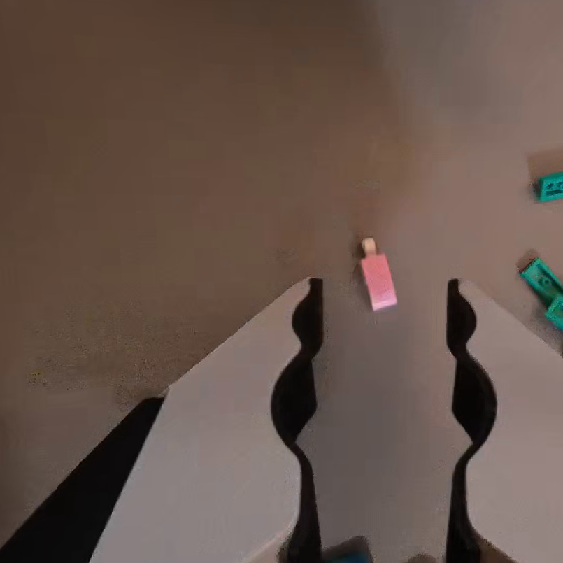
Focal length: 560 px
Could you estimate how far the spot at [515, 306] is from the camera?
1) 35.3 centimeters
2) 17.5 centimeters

2) 17.5 centimeters

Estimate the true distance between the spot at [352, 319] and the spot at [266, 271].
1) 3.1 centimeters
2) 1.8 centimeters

1) 3.1 centimeters

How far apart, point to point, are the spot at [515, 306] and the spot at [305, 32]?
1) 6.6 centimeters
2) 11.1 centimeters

2) 11.1 centimeters

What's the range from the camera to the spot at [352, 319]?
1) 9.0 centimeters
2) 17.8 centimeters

2) 17.8 centimeters

